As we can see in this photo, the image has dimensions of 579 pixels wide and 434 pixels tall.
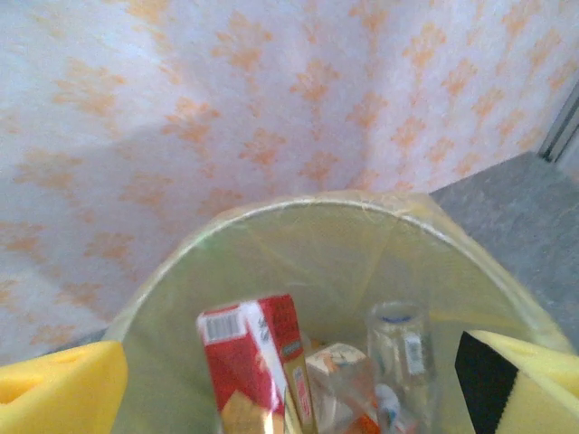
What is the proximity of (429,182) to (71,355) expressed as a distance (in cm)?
62.5

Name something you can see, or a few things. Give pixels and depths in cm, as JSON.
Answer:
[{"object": "bin", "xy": [362, 206], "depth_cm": 27.3}]

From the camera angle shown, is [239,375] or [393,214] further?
[393,214]

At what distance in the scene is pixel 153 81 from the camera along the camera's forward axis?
0.32 m

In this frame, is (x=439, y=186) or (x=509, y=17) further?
(x=439, y=186)

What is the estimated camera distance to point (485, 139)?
0.60 meters

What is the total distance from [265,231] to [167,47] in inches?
7.14

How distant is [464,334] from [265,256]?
0.748ft

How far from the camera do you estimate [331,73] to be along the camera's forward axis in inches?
15.40

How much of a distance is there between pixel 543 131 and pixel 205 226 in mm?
681

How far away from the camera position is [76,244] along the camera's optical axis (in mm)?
412

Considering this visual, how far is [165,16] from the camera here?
29.0 cm

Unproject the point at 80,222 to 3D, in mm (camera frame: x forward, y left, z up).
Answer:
(394, 229, -6)

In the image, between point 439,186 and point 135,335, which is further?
point 439,186

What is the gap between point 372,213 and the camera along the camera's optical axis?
10.72 inches

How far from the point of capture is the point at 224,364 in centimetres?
24.8

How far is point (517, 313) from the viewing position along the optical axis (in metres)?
0.21

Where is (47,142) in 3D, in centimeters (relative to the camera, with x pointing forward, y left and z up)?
(32.1, 21.6, 6.9)
